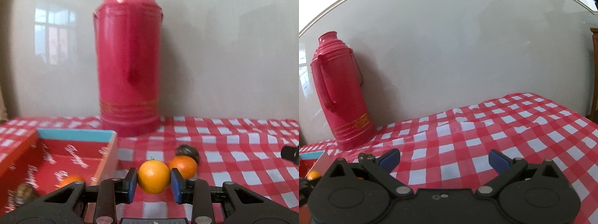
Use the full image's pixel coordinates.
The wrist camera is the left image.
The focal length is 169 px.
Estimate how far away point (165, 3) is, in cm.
36.8
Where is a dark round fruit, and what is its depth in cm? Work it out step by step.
Pixel: (187, 151)
Edges: (176, 148), (199, 157)
Size in the image = √((199 − 176)² + (157 − 148)²) = 25 px
Actual size ≈ 4.0 cm
Depth = focal length × actual size / size in the image = 169 × 4.0 / 25 = 27.0 cm
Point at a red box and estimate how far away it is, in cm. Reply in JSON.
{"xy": [15, 155], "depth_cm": 20.6}
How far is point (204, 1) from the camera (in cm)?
35.7
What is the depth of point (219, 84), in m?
0.463
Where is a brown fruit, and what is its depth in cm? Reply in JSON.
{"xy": [25, 193], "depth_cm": 16.3}
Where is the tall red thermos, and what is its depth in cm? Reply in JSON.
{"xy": [129, 66], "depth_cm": 27.7}
